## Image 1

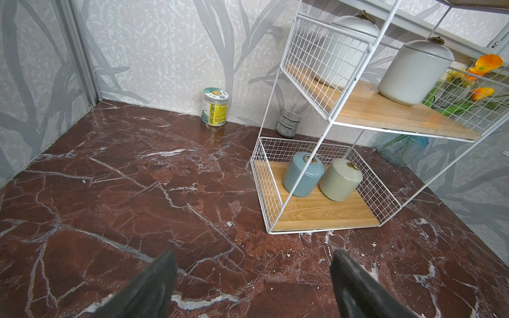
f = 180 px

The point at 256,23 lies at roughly 485 millimeters from the camera.
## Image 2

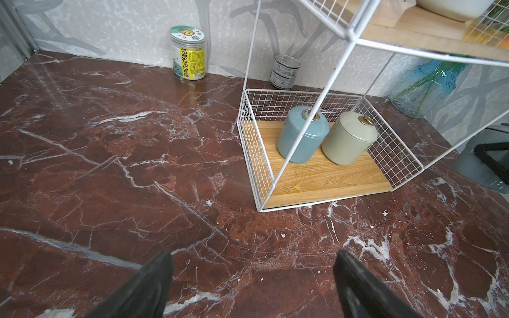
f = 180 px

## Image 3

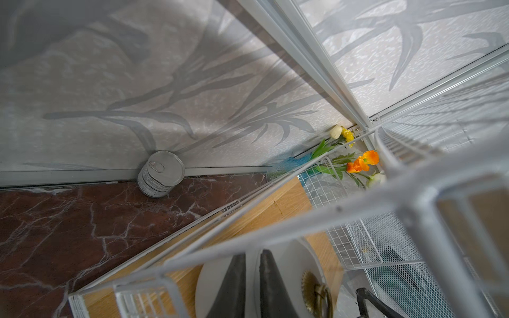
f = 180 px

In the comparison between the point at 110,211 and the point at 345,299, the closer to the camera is the point at 110,211.
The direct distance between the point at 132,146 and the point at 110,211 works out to 117 millimeters.
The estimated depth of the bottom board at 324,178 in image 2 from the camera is 345 millimeters.
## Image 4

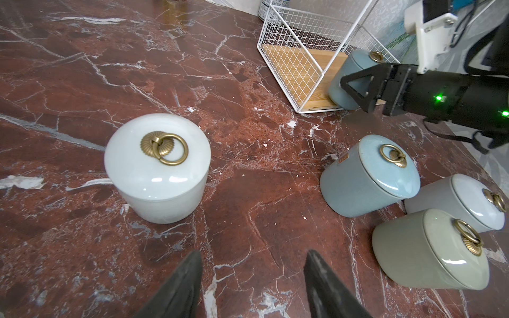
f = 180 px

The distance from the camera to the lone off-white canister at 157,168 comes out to 123 millimeters.
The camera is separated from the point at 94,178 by 185 millimeters.
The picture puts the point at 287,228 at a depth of 224 millimeters.
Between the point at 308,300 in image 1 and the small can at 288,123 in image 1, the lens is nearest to the point at 308,300 in image 1.
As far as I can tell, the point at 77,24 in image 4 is 281 millimeters from the camera.
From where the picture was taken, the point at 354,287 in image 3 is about 677 millimeters away.
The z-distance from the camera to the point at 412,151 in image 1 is 678 millimeters.
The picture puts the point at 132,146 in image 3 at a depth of 323 millimeters.
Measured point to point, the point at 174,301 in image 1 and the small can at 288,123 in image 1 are 524 millimeters apart.
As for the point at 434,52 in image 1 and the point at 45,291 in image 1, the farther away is the point at 434,52 in image 1.
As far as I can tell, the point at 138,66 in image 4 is 278 millimeters from the camera.
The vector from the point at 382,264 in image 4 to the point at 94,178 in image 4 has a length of 353 millimeters.
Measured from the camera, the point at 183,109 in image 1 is 585 millimeters away.
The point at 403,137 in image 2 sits 526 millimeters from the camera.
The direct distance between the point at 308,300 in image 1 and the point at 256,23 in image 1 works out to 599 millimeters.
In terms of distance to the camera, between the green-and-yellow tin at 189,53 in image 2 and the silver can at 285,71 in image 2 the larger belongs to the silver can.
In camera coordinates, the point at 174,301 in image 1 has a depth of 245 millimeters.
